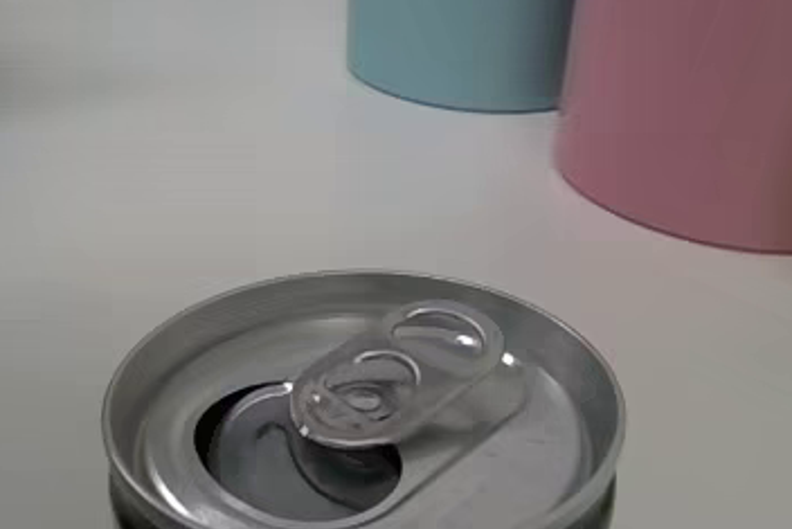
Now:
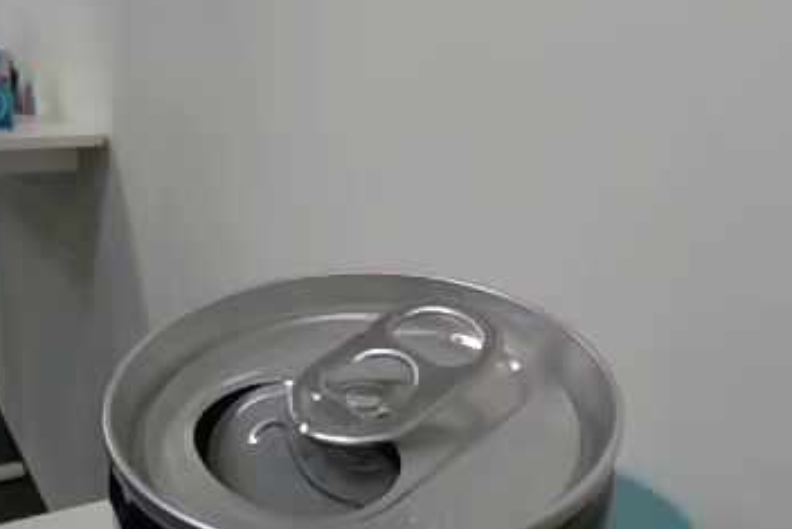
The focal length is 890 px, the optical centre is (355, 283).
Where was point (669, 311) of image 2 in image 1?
out of view
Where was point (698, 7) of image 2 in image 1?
out of view
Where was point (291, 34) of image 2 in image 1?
out of view
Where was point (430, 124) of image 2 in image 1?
out of view
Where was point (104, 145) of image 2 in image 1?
out of view
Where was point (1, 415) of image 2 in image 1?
out of view
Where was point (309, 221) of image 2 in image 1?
out of view
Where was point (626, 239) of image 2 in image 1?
out of view
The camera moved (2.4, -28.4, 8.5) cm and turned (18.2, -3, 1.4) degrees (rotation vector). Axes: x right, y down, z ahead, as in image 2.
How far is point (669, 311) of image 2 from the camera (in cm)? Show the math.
Match in image 1: out of view, so can't triangulate
Depth by eye: about 48.5 cm
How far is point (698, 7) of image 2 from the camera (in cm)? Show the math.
Match in image 1: out of view, so can't triangulate
Depth by eye: about 44.5 cm
